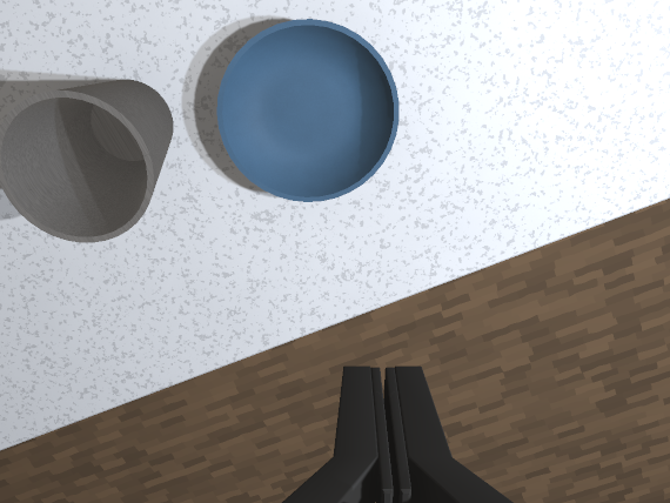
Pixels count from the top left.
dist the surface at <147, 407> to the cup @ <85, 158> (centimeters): 104
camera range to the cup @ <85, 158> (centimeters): 35
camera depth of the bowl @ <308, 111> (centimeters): 37
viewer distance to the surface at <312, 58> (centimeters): 35
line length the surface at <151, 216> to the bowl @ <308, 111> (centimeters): 12
